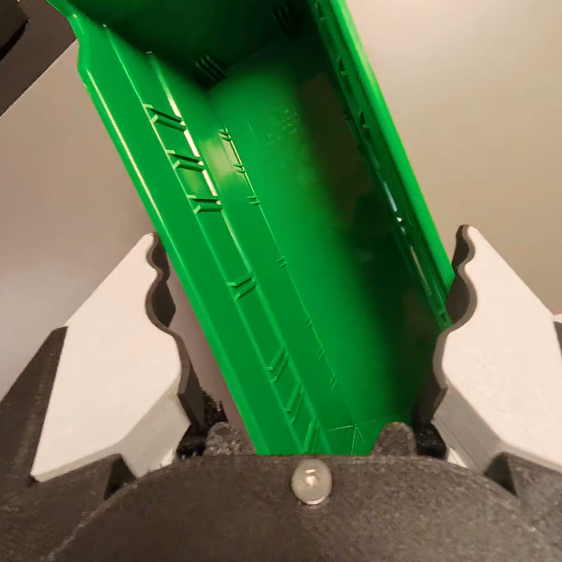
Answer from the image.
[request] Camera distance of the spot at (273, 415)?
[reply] Estimated at 6.9 inches.
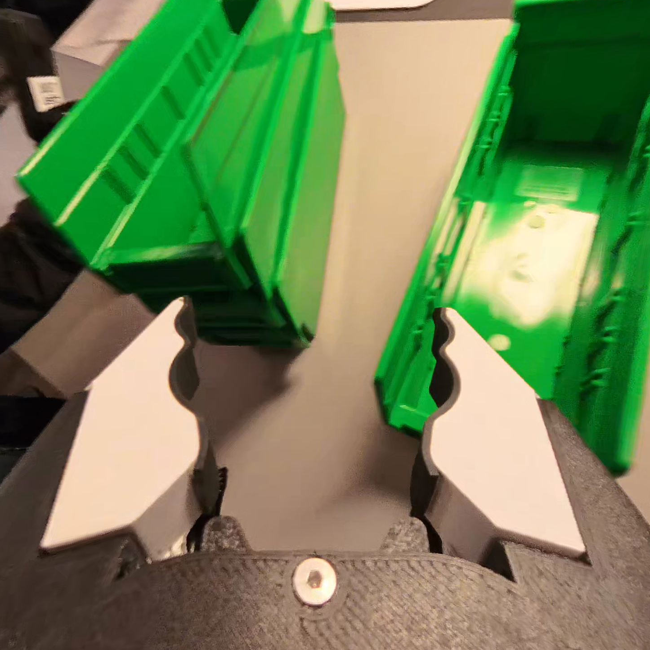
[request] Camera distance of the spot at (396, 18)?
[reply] Estimated at 17.6 inches.
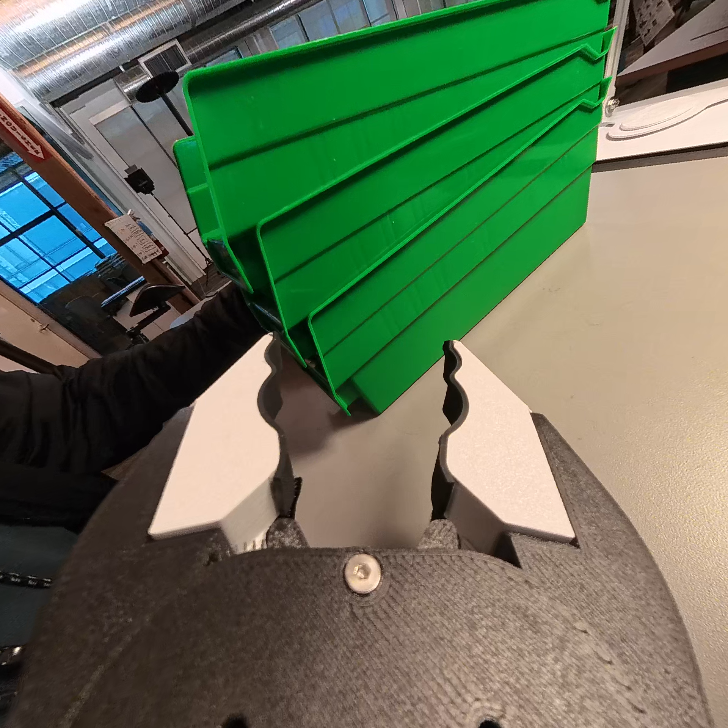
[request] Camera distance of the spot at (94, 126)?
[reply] Estimated at 166.3 inches.
